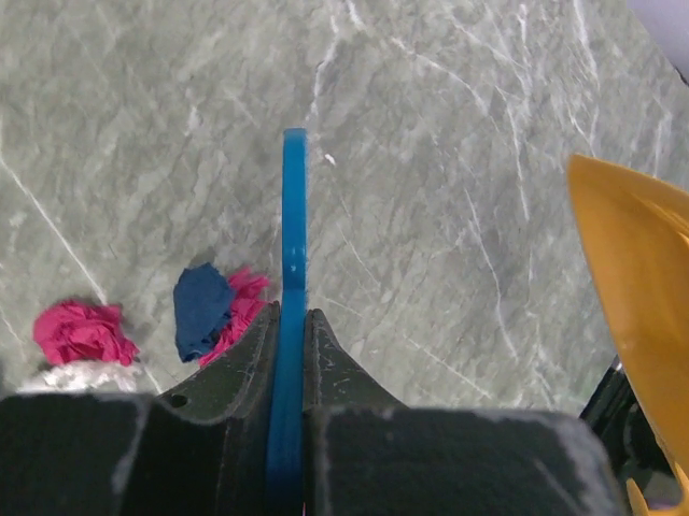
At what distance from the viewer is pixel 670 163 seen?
398mm

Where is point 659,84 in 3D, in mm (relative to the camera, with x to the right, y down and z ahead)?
(255, -141, 391)

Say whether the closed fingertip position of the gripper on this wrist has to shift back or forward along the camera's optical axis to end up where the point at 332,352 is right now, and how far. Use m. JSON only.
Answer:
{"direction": "back", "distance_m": 0.047}

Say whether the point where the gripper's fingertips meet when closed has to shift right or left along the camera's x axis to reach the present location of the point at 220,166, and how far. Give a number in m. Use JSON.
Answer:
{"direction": "left", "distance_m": 0.056}

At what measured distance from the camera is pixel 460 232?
325 mm

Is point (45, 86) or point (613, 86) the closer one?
point (45, 86)

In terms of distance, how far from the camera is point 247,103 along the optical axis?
0.883 feet

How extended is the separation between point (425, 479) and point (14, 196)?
0.266 m

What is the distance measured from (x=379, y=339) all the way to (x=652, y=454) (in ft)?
0.787

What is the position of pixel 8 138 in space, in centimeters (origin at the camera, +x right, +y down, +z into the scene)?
(-17.2, -6.1, 22.5)

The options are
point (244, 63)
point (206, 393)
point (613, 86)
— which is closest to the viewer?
point (206, 393)

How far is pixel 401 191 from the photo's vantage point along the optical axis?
0.308 meters

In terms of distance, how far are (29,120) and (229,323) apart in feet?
0.483

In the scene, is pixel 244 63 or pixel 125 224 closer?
pixel 125 224

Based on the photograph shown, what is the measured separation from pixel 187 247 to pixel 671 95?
0.404m

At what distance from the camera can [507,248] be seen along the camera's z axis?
34.1cm

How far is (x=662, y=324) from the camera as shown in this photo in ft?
0.570

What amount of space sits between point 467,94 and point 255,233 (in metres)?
0.176

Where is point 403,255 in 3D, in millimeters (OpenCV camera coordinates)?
(38, -2, 310)

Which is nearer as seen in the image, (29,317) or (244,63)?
(29,317)

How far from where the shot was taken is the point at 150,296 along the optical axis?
253 millimetres

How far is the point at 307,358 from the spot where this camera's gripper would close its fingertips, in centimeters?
5.2

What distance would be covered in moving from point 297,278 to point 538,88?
0.295m

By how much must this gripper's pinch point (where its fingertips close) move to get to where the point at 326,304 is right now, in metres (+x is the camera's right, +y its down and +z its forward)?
(0.004, 0.011, 0.143)

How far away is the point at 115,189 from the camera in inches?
9.63

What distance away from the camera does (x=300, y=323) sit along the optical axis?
0.392ft

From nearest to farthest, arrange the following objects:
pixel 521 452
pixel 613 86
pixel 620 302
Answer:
1. pixel 521 452
2. pixel 620 302
3. pixel 613 86
